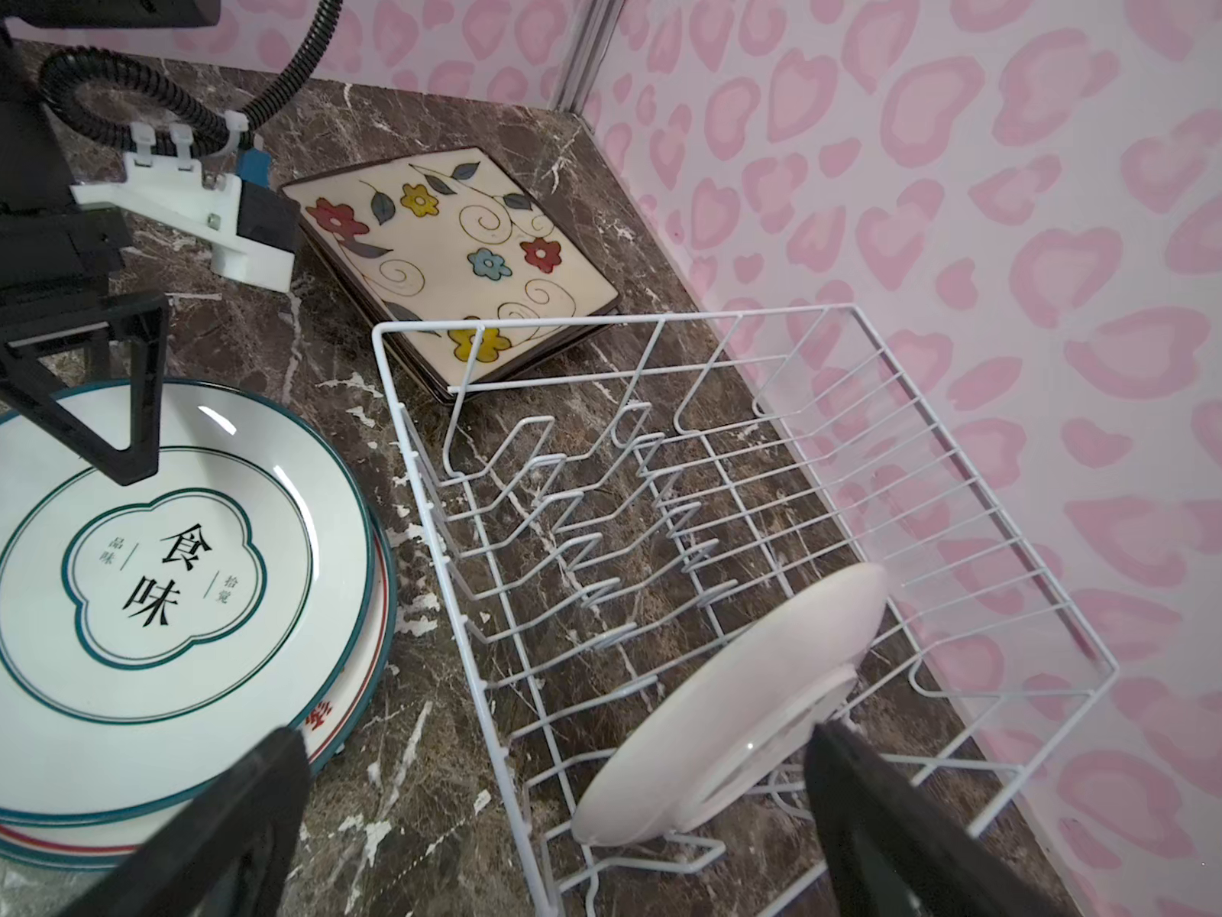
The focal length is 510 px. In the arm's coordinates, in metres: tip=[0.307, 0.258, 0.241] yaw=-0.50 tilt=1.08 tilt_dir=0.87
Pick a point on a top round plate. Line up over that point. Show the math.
Top round plate: pixel (104, 587)
Going straight down, the gripper lands at: (403, 797)
Gap right in the picture ≈ -0.164 m
Gap up in the picture ≈ 0.080 m
Picture right, in the arm's axes = (cos(yaw), sin(yaw)) = (cos(-0.50), sin(-0.50)) = (0.878, -0.479)
Picture up, in the arm's axes = (-sin(yaw), cos(yaw)) = (0.479, 0.878)
Move = gap right × picture right + gap up × picture up = -0.164 × (0.878, -0.479) + 0.080 × (0.479, 0.878) = (-0.106, 0.149) m
New position = tip + move = (0.307, 0.258) + (-0.106, 0.149) = (0.201, 0.407) m
Distance to move = √((-0.106)² + 0.149²) = 0.183 m
Lined up before the move (within 0.02 m)? 0.183 ≥ 0.02, so no
